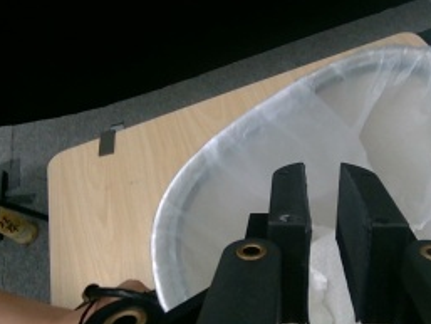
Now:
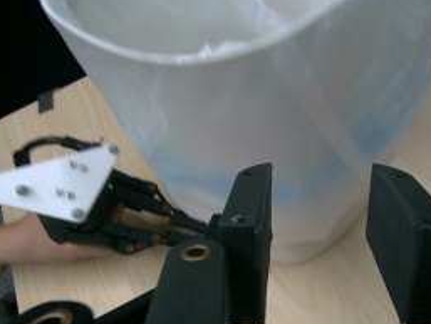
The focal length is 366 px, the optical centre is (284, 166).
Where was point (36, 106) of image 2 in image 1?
[97, 145]
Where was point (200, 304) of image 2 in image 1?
on the gripper
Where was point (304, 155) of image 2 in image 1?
out of view
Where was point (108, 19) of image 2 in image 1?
[211, 229]
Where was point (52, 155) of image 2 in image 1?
[107, 213]
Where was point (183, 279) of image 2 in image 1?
on the gripper
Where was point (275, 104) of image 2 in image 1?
out of view
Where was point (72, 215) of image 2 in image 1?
out of view
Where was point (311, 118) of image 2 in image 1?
out of view
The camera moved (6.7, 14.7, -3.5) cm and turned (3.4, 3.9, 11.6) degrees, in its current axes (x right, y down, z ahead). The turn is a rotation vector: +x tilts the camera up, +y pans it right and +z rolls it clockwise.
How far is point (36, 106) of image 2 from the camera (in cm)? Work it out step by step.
Same point in image 1: (97, 145)
Lens distortion: small
Without the rotation = (97, 145) rotated by (-3.4, -3.9, -11.6) degrees = (66, 208)
Shift in y = 208 - 106 = 102 px
Pixels from centre = 208 - 166 = 42 px
Depth = (focal length * move down - pixels from centre * move ahead) / shift = (366 * 14.7 - 42 * (-3.5)) / 102 = (5380.2 - (-147)) / 102 = 5527.2 / 102 = 54.2 cm
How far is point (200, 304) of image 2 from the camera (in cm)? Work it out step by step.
Same point in image 1: it moves with the camera, so can't triangulate
Estimated depth ≈ 5.5 cm
